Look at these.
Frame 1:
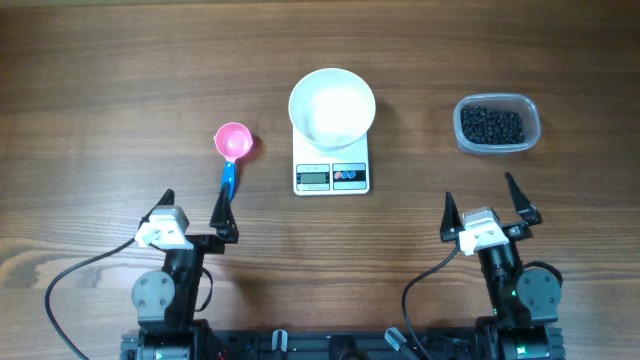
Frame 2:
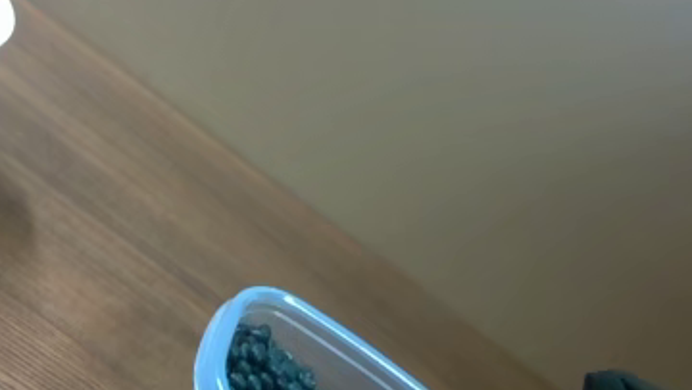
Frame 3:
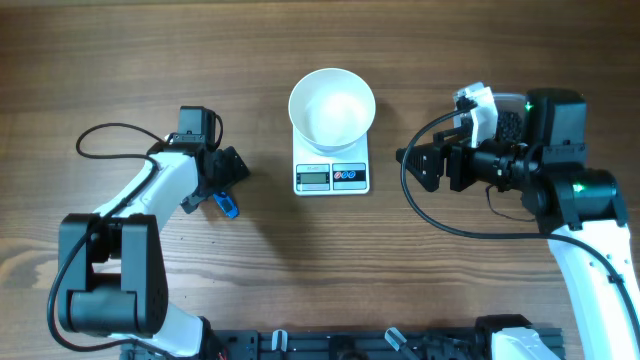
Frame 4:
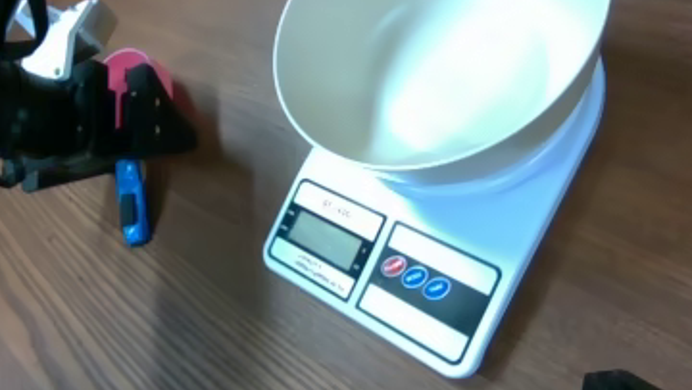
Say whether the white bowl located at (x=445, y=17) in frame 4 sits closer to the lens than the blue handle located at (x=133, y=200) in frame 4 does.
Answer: yes
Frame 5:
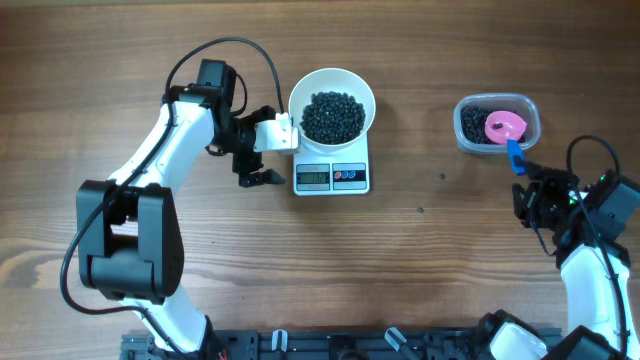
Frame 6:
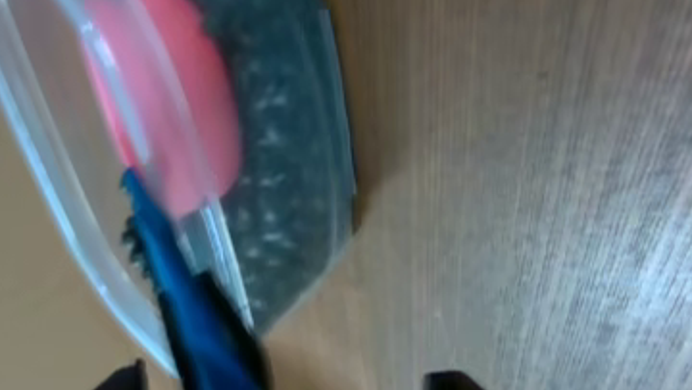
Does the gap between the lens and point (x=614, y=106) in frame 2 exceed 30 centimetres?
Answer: yes
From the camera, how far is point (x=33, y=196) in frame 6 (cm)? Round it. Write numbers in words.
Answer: fifty-three centimetres
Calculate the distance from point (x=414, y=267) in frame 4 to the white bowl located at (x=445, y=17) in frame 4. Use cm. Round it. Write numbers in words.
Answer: fifteen centimetres
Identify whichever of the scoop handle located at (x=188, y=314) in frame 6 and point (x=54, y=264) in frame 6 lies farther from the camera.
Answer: point (x=54, y=264) in frame 6
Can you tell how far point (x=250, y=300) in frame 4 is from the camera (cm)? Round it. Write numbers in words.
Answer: forty-one centimetres
